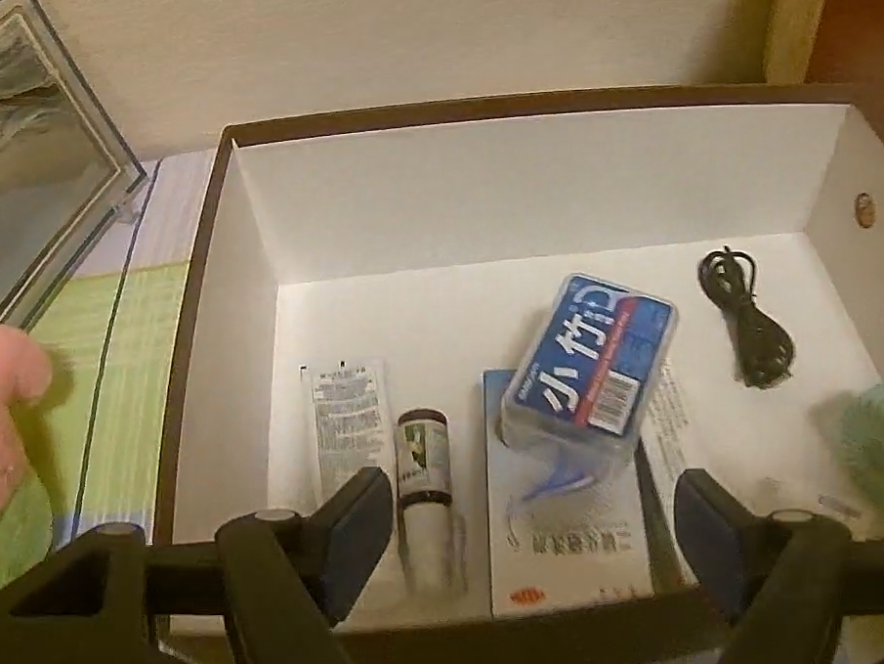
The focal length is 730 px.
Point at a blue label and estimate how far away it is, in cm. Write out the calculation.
Location: (593, 362)
Endpoints: (541, 336), (650, 376)
Size in pixels = sqrt((650 - 541)^2 + (376 - 336)^2) = 116 px
Actual size ≈ 4.9 cm
Distance from the camera = focal length * actual size / size in pixels = 730 * 4.9 / 116 = 30.8 cm
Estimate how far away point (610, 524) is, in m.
0.29
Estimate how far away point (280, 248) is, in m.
0.39
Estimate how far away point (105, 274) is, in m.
0.42
